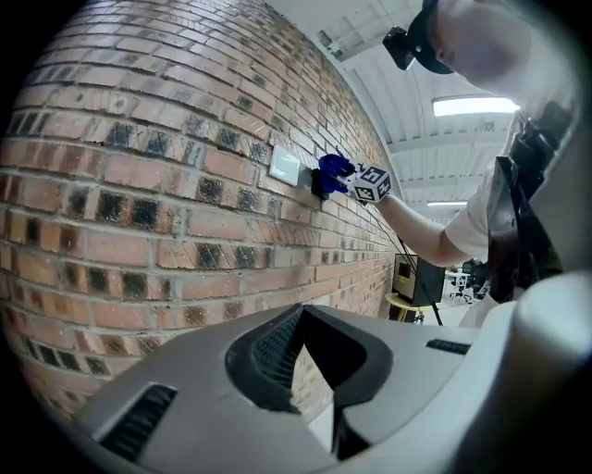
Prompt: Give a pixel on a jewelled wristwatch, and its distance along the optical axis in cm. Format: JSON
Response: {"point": null, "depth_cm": null}

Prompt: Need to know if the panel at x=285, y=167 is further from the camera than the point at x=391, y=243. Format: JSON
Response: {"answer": false}

